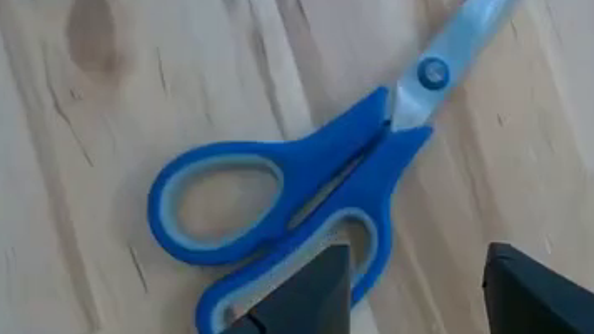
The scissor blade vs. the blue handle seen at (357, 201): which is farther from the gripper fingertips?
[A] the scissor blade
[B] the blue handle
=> [A]
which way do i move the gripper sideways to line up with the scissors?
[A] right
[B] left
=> [B]
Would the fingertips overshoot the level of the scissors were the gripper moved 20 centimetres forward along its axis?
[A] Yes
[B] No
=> [A]
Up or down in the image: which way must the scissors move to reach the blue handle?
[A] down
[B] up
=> [A]
